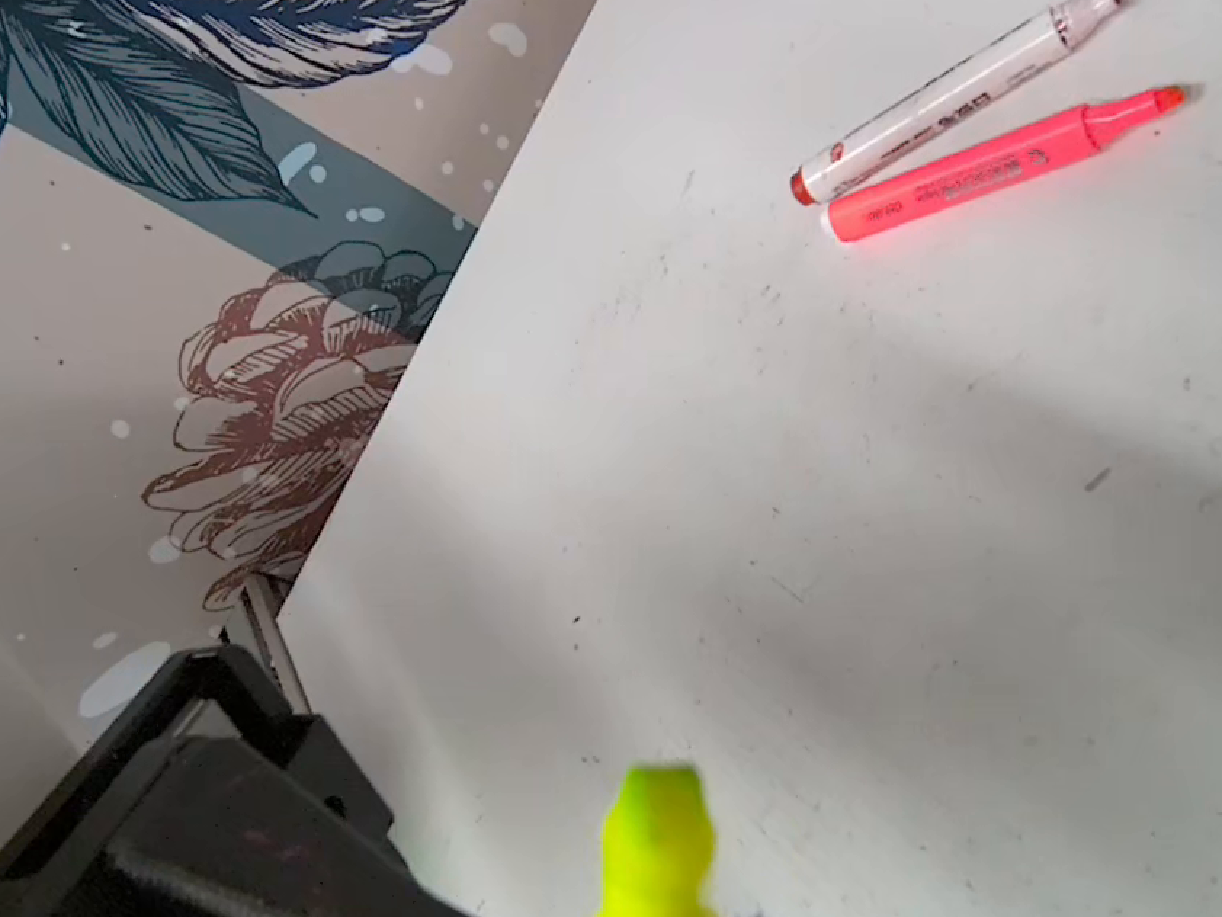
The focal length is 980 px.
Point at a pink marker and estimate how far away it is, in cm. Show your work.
Location: (1080, 131)
Edges: (826, 225), (1184, 95)
Span in the image = sqrt((1184 - 826)**2 + (225 - 95)**2) = 381 px
Real span ~ 11.9 cm
Depth = focal length * real span / span in the image = 980 * 11.9 / 381 = 30.6 cm
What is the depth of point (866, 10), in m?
0.407
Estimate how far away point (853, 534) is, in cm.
31.8
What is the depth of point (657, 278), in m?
0.450
